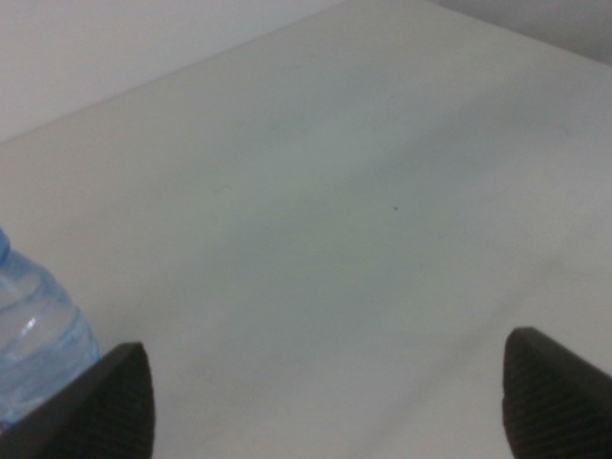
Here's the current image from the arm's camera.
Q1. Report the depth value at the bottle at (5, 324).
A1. approx. 265 mm

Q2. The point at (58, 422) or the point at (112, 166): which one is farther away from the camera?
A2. the point at (112, 166)

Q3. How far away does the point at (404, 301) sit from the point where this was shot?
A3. approx. 422 mm

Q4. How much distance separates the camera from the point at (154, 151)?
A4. approx. 590 mm

